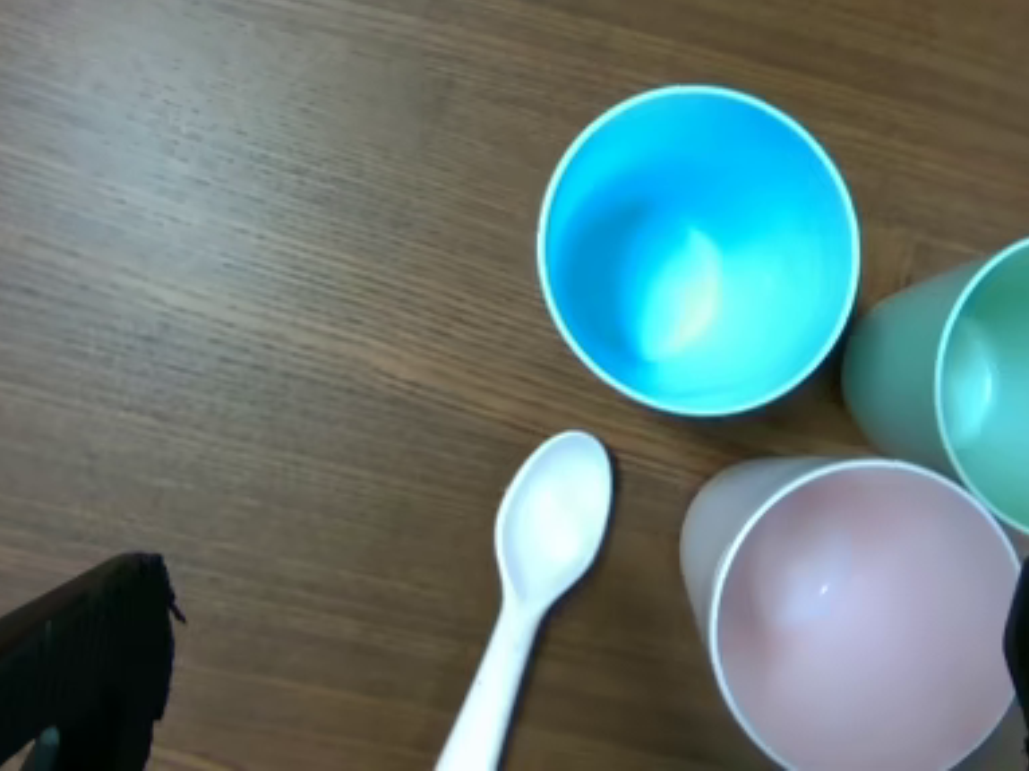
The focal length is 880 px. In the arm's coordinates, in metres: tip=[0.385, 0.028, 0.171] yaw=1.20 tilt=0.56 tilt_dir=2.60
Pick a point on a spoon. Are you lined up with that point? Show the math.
Spoon: pixel (554, 511)
Going straight down, the gripper lands at: (532, 453)
Error right in the image ≈ 0.007 m
Error up in the image ≈ -0.017 m
Image right, in the arm's axes = (cos(yaw), sin(yaw)) = (cos(1.20), sin(1.20)) = (0.362, 0.932)
Image up, in the arm's axes = (-sin(yaw), cos(yaw)) = (-0.932, 0.362)
Move = error right × image right + error up × image up = 0.007 × (0.362, 0.932) + (-0.017) × (-0.932, 0.362) = (0.018, 0.000) m
Target = tip + move = (0.385, 0.028) + (0.018, 0.000) = (0.403, 0.028) m
Length of the move = √(0.018² + 0.000²) = 0.018 m
Lined up (within 0.02 m)? 0.018 < 0.02, so yes
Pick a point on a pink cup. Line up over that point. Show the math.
Pink cup: pixel (788, 554)
Going straight down, the gripper lands at: (532, 453)
Error right in the image ≈ 0.081 m
Error up in the image ≈ -0.032 m
Image right, in the arm's axes = (cos(yaw), sin(yaw)) = (cos(1.20), sin(1.20)) = (0.362, 0.932)
Image up, in the arm's axes = (-sin(yaw), cos(yaw)) = (-0.932, 0.362)
Move = error right × image right + error up × image up = 0.081 × (0.362, 0.932) + (-0.032) × (-0.932, 0.362) = (0.059, 0.064) m
Target = tip + move = (0.385, 0.028) + (0.059, 0.064) = (0.444, 0.092) m
Length of the move = √(0.059² + 0.064²) = 0.087 m
Already lined up (within 0.02 m)? 0.087 ≥ 0.02, so no
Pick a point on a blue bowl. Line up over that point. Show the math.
Blue bowl: pixel (697, 216)
Going straight down, the gripper lands at: (532, 453)
Error right in the image ≈ 0.050 m
Error up in the image ≈ 0.075 m
Image right, in the arm's axes = (cos(yaw), sin(yaw)) = (cos(1.20), sin(1.20)) = (0.362, 0.932)
Image up, in the arm's axes = (-sin(yaw), cos(yaw)) = (-0.932, 0.362)
Move = error right × image right + error up × image up = 0.050 × (0.362, 0.932) + 0.075 × (-0.932, 0.362) = (-0.052, 0.074) m
Target = tip + move = (0.385, 0.028) + (-0.052, 0.074) = (0.333, 0.102) m
Length of the move = √((-0.052)² + 0.074²) = 0.090 m
Already lined up (within 0.02 m)? 0.090 ≥ 0.02, so no
